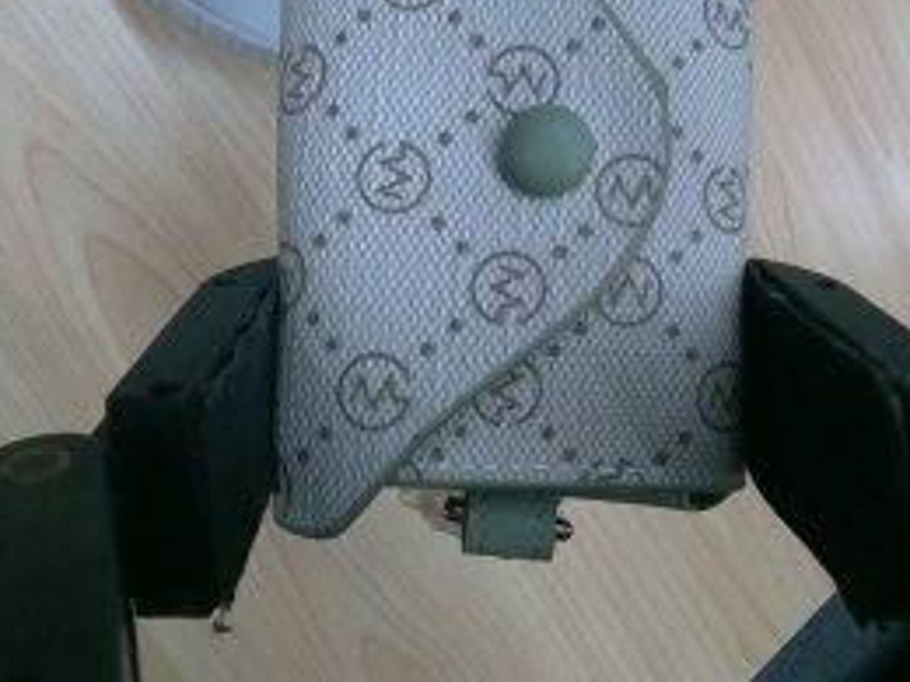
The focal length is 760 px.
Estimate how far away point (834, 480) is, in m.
0.07
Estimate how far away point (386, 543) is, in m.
0.24
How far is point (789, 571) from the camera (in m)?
0.30
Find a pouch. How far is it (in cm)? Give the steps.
Location: (512, 173)
Edge pixels: (282, 192), (744, 203)
Span in the image = sqrt((744 - 282)**2 + (203 - 192)**2) = 462 px
Physical span ~ 5.3 cm
Distance = focal length * physical span / span in the image = 760 * 5.3 / 462 = 8.7 cm
